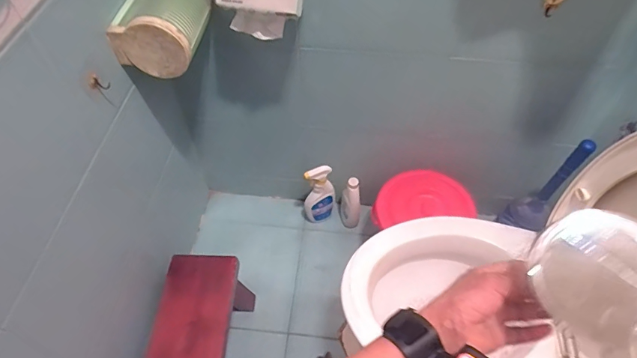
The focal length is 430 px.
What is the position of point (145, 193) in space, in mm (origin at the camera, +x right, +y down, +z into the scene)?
(-424, 36, 1057)

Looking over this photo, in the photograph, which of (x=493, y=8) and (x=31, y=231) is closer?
(x=31, y=231)

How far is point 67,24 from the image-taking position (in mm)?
691

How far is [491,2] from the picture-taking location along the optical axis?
2.815ft

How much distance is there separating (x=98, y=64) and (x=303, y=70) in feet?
1.634

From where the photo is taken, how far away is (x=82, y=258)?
2.705ft

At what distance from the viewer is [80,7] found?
720 millimetres

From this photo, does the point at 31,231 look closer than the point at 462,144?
Yes

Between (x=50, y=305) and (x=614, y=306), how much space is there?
2.642 ft

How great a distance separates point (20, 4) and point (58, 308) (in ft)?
1.632

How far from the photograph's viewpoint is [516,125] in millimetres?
1158

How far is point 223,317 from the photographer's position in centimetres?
103.8

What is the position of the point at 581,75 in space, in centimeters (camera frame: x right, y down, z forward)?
(58.7, -23.1, 96.1)

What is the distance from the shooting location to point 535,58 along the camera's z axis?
94.7 centimetres

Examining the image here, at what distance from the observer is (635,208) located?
690 mm

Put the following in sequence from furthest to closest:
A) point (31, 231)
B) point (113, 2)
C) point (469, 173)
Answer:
point (469, 173) > point (113, 2) > point (31, 231)

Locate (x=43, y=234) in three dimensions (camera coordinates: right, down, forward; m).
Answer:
(-0.421, 0.085, 0.659)

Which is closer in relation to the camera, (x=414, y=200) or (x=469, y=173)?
(x=414, y=200)

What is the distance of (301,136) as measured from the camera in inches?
50.63

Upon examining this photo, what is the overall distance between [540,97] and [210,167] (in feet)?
3.151

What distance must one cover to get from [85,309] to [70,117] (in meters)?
0.369

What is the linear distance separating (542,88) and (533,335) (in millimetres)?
782

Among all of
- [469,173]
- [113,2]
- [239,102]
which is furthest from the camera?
[469,173]
